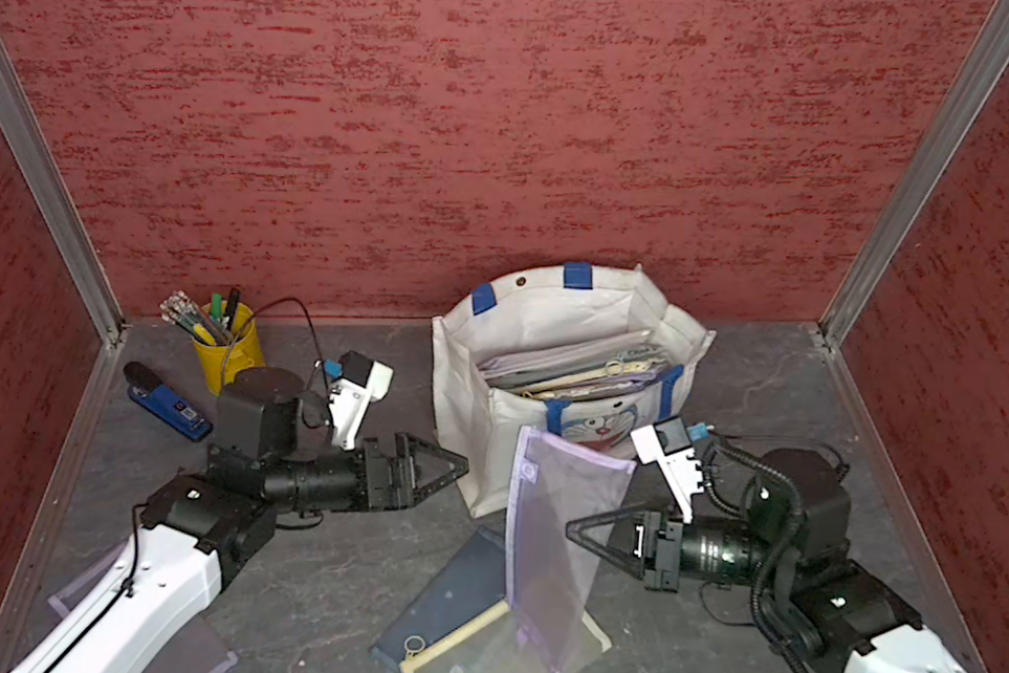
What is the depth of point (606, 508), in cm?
68.8
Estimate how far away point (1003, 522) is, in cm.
90.5
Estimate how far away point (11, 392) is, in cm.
99.5
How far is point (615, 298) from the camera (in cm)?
99.9
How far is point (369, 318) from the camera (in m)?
1.26
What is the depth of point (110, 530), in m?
0.99
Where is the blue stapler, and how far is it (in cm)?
(145, 387), 109.1 cm
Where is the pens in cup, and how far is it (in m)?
(211, 324), 1.050 m
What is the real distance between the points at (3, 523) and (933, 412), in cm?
124.7
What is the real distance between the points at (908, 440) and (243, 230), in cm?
101.4
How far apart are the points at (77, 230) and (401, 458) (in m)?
0.75
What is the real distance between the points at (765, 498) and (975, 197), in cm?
65.4
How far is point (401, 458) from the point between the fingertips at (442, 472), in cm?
10.1
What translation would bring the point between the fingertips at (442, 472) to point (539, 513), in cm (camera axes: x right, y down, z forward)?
9.4, 4.0, 0.1
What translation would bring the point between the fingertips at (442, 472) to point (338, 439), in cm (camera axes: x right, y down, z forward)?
-9.4, -3.4, -4.8
